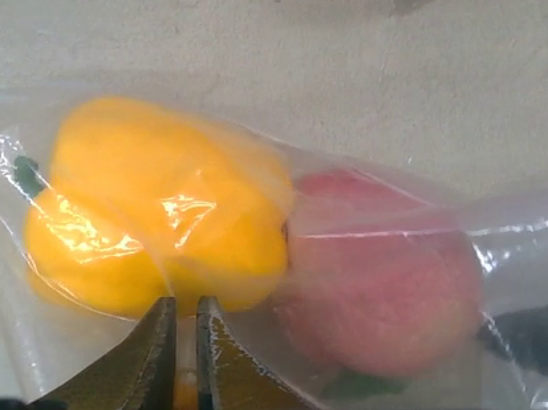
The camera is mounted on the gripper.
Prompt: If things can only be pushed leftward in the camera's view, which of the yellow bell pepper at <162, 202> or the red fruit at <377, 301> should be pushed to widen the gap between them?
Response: The yellow bell pepper.

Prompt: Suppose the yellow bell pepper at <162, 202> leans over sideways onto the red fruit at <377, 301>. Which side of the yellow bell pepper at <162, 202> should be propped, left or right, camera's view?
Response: Right.

